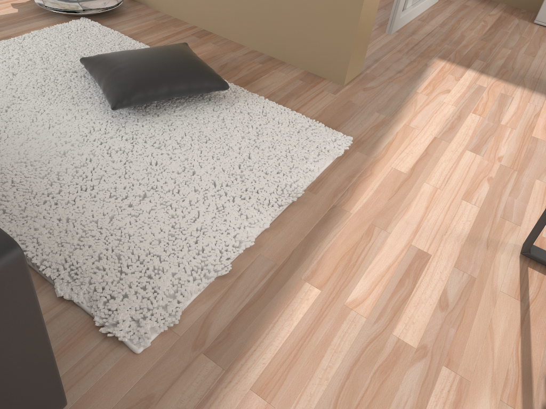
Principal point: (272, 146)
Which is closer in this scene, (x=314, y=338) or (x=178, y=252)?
(x=314, y=338)

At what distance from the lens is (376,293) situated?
1616 mm

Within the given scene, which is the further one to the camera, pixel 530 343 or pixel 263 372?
pixel 530 343

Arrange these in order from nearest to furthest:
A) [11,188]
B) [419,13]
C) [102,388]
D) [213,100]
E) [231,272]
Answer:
[102,388]
[231,272]
[11,188]
[213,100]
[419,13]

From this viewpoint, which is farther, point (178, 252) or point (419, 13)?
point (419, 13)

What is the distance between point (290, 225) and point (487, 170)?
1099 millimetres

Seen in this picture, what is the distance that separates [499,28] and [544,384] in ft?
10.8

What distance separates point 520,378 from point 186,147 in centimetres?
149

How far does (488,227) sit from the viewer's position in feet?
6.41

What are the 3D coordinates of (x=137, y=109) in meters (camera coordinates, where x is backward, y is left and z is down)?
(-2.29, 0.66, -0.18)

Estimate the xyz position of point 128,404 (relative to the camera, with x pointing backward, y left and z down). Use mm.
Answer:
(-1231, 380, 678)

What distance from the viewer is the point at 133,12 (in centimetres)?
334

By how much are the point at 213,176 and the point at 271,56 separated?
131 cm

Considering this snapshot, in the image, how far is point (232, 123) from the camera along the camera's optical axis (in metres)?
2.29

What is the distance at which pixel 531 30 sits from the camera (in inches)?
160

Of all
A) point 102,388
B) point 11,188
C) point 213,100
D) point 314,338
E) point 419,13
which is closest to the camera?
point 102,388

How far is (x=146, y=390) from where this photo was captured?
127 cm

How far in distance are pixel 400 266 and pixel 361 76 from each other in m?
1.51

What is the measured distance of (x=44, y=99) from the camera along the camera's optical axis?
2.26 metres

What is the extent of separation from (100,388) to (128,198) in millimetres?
711

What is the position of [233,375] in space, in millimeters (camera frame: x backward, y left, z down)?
(-1326, 112, 647)

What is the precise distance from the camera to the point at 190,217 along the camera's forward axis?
5.75ft

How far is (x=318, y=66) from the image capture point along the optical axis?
2860mm
